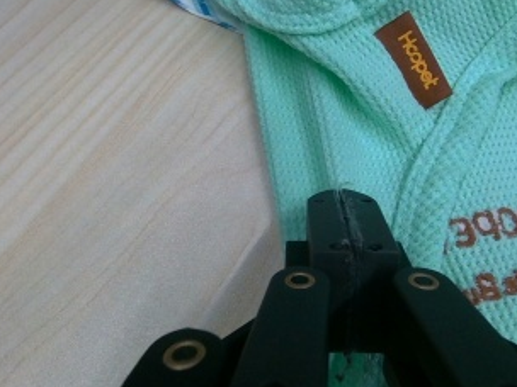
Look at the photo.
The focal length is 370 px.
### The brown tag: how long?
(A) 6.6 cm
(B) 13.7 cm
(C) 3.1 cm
(C)

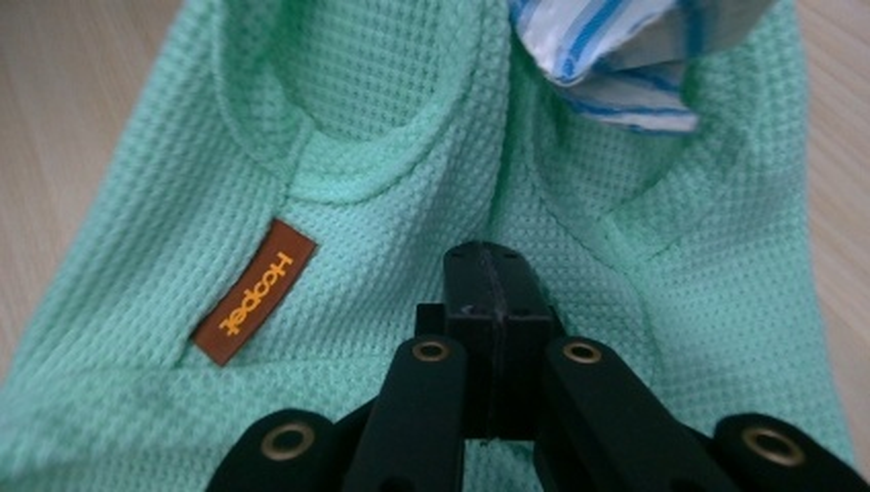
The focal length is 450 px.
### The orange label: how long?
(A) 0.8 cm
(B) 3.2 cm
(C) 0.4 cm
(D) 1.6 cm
(B)

